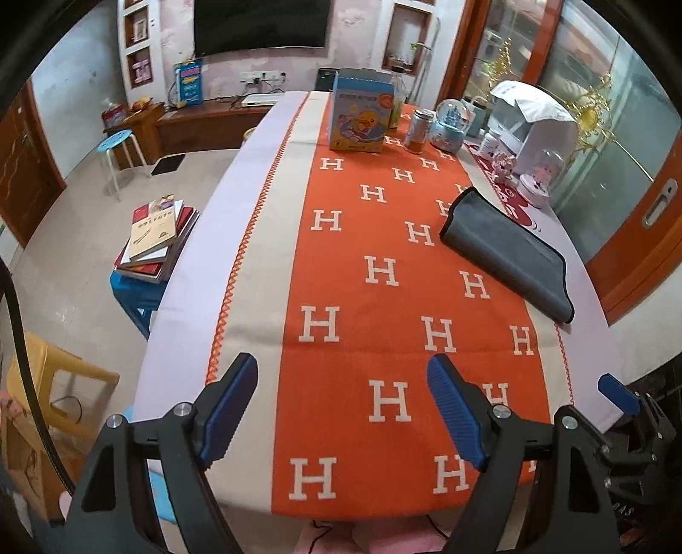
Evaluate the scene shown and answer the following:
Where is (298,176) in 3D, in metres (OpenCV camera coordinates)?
(-0.077, -0.209, 0.455)

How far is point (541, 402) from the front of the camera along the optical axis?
26.7 cm

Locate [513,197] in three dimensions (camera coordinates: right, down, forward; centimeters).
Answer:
(46.0, -24.1, 55.2)

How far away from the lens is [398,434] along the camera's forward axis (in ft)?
0.791

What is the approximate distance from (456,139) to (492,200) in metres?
0.213

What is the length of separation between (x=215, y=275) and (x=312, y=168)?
287 millimetres

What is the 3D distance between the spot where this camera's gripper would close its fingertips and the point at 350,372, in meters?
0.154

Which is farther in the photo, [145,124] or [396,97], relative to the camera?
[145,124]

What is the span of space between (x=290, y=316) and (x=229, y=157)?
195.8 cm

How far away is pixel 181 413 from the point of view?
0.068 metres

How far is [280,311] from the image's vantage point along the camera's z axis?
30.3 cm

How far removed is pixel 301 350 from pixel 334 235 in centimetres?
18.0

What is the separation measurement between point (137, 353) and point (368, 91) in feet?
4.247

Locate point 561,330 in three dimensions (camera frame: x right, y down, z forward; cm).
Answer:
(39.6, 7.4, 33.9)

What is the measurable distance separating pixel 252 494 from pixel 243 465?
0.033 meters

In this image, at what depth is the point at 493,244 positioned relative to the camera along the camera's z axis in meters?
0.390

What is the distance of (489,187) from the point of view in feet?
1.792

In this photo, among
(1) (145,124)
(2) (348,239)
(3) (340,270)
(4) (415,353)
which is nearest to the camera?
(4) (415,353)

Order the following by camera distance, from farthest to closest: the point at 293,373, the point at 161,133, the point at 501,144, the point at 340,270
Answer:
the point at 161,133, the point at 501,144, the point at 340,270, the point at 293,373

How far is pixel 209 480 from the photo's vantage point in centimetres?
18.8

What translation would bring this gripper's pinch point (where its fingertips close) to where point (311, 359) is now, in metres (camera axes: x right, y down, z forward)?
(-0.030, 0.042, 0.147)

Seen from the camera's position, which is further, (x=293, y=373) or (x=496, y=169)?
(x=496, y=169)

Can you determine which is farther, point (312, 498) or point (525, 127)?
point (525, 127)

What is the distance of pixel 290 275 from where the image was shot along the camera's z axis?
1.093 ft

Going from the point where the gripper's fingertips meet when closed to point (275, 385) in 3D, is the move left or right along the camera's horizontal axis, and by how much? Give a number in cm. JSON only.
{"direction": "left", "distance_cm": 6.7}

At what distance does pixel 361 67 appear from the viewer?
1.542 metres

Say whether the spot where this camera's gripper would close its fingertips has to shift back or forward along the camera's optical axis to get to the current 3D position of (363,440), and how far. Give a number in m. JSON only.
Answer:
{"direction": "forward", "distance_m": 0.104}
